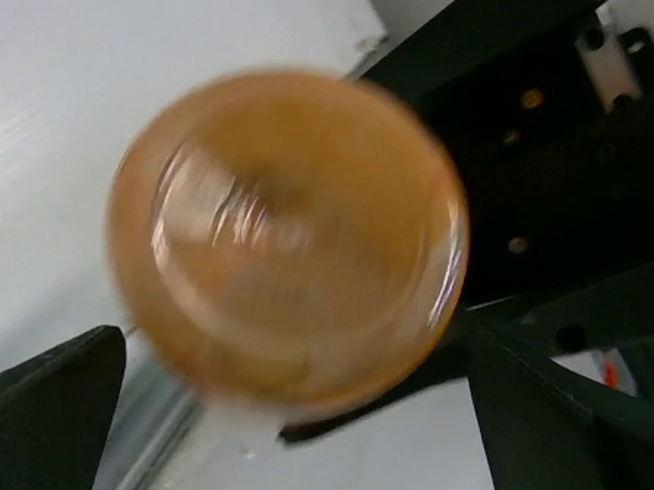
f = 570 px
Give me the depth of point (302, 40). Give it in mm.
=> 547 millimeters
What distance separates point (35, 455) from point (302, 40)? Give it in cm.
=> 50.2 centimeters
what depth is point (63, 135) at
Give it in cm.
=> 35.1 centimeters
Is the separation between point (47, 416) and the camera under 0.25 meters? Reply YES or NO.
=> YES
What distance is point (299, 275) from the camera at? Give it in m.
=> 0.135 meters
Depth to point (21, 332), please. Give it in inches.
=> 12.2 inches
